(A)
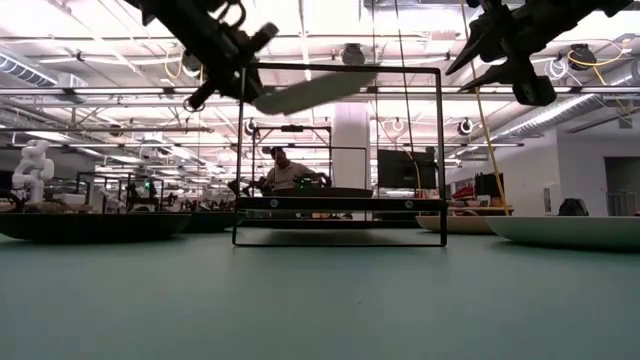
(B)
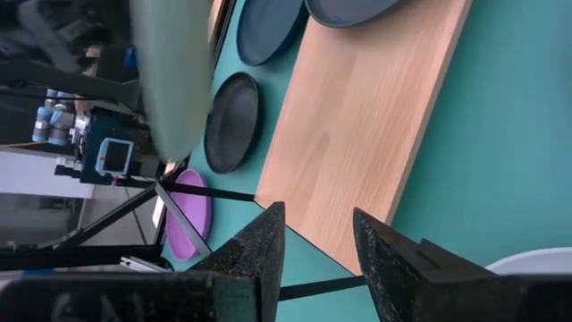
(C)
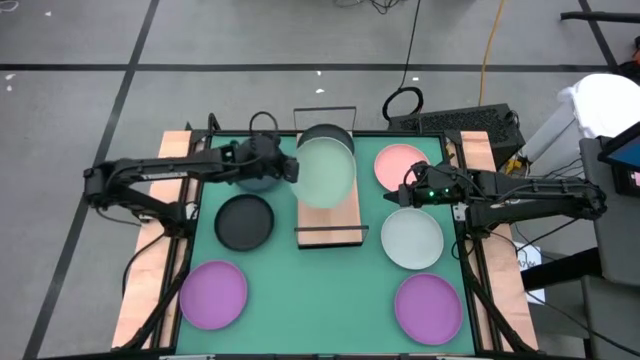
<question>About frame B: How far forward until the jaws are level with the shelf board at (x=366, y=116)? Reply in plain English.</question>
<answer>Roughly 7.7 in.</answer>
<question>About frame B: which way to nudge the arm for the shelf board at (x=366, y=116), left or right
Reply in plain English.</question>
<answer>I'd say right.</answer>
